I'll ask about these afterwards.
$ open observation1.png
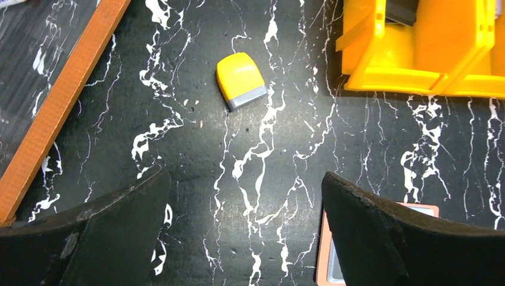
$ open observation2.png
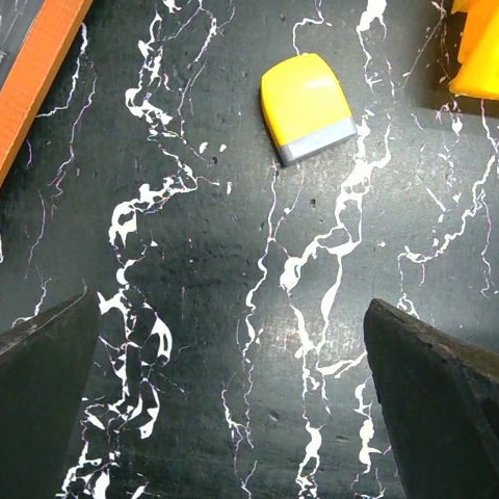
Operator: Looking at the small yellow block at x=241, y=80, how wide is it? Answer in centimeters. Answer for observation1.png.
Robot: I'd estimate 4.5 cm.
